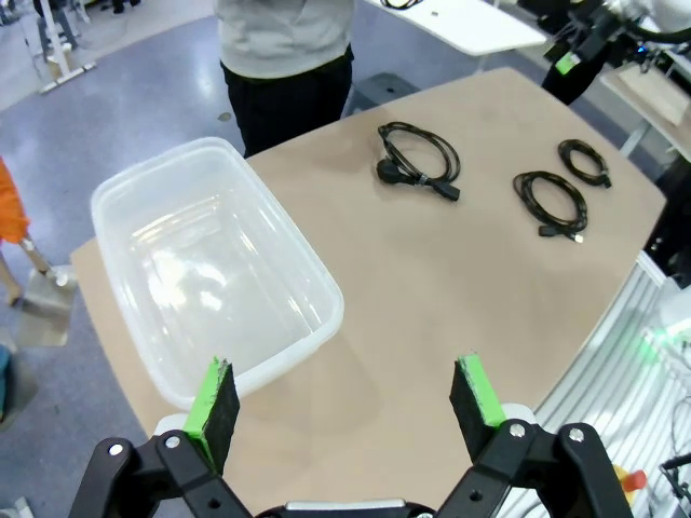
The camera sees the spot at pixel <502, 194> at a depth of 675 millimetres.
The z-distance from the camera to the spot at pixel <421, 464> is 422 millimetres.
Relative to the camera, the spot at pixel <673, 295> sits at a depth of 753 millimetres.
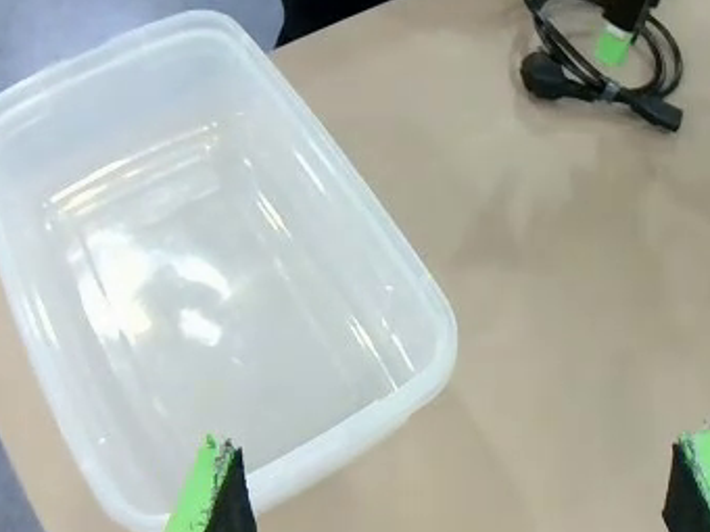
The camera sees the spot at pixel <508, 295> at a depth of 535 millimetres.
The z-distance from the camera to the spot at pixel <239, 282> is 539 millimetres.
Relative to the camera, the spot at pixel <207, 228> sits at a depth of 562 millimetres.
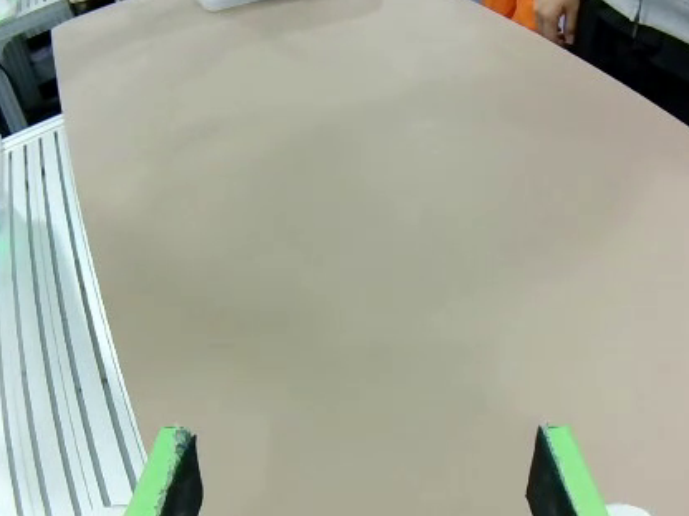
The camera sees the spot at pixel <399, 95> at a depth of 632 millimetres.
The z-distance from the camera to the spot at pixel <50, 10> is 1655 millimetres.
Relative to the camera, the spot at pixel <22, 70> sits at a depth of 2092 millimetres.
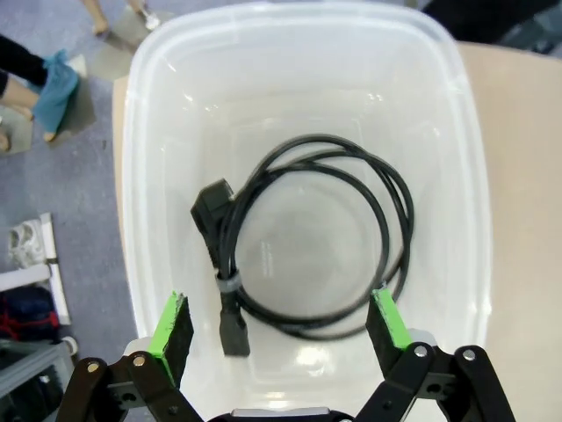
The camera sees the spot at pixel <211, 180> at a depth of 278 millimetres.
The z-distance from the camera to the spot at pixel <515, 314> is 282 millimetres.
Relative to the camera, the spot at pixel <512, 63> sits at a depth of 278 millimetres.
